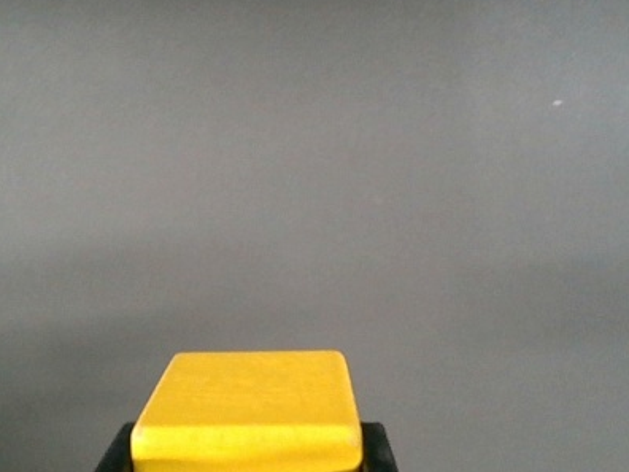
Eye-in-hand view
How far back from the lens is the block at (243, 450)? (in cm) 12.5
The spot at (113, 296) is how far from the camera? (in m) 0.422
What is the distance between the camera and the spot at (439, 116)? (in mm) 399
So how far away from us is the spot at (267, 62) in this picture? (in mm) 390
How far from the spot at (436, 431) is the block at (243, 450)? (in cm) 35.0
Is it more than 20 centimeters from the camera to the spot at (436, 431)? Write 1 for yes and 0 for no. 1
